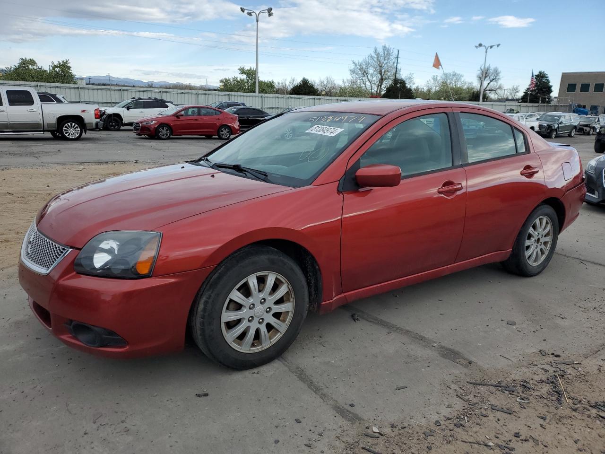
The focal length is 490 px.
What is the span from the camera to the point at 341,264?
3.20 metres

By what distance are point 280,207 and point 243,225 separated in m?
0.28

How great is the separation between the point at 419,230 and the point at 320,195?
87cm

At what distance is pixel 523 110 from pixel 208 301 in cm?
6049

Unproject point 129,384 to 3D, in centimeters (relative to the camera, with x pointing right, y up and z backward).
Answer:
(-98, -90, -281)

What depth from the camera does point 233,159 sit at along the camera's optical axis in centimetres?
385

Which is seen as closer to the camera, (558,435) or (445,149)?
(558,435)

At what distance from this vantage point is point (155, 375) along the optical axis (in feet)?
9.53

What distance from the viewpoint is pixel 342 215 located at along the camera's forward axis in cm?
313

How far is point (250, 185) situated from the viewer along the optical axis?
317 cm

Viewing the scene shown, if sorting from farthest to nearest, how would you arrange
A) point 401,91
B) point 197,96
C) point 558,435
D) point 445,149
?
1. point 401,91
2. point 197,96
3. point 445,149
4. point 558,435

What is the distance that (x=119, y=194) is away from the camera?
3.13 metres

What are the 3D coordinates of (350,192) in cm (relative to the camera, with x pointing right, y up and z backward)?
(31, 22, -321)

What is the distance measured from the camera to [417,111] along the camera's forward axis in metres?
3.75

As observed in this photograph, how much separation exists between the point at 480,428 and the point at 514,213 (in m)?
2.25

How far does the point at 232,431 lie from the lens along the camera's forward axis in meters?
2.43

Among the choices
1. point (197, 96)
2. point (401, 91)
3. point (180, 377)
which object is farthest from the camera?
point (401, 91)

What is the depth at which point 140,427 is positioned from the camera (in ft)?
8.00

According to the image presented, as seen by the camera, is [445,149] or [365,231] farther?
[445,149]

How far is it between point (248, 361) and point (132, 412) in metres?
0.69

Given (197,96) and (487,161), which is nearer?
(487,161)

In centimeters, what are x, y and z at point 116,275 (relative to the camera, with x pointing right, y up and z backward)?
(-95, -25, -253)

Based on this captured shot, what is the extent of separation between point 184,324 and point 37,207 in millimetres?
5172
